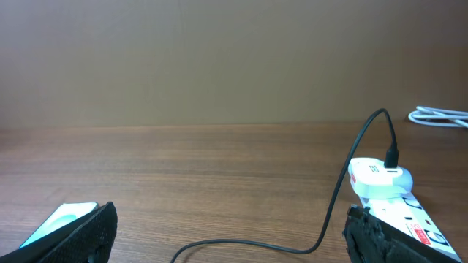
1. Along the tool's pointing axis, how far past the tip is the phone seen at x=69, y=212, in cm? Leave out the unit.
20.9
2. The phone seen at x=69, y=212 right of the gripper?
nope
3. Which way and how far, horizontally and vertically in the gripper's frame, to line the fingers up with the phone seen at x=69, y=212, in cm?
25.7 left, 19.9 down
